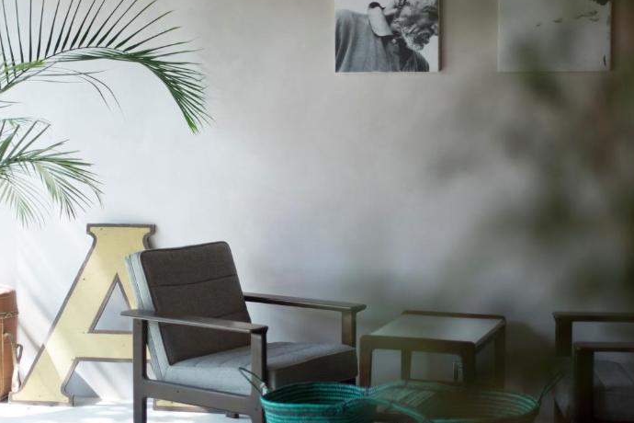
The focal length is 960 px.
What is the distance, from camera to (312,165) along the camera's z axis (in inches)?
182

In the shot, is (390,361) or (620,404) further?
(390,361)

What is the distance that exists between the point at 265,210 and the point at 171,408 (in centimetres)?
109

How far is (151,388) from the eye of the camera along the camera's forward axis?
161 inches

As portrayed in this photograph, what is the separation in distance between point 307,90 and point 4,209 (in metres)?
1.73

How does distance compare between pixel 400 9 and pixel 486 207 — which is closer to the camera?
pixel 486 207

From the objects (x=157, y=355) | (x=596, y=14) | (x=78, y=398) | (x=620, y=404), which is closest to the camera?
(x=596, y=14)

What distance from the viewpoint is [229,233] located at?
15.5 ft

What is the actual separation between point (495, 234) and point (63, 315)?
14.9 ft

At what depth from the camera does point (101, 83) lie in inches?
186

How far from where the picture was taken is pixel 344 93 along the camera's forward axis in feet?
14.9

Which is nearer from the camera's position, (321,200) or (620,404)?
(620,404)

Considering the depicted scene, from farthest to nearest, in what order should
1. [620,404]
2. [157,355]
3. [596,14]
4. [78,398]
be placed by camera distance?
[78,398], [157,355], [620,404], [596,14]

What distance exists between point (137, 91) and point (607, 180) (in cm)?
440

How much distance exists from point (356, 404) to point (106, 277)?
183 cm

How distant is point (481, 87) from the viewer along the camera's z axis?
0.54 metres

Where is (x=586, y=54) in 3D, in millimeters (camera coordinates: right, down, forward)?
(177, -103, 637)

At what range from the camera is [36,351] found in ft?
16.3

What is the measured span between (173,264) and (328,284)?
792 mm

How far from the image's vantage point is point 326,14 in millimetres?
4537

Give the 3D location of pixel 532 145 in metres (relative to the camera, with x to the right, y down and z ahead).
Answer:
(0.12, -0.04, 0.55)

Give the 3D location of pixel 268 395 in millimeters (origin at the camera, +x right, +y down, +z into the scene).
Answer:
(-184, 699, 3634)

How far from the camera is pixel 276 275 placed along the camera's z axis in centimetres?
468
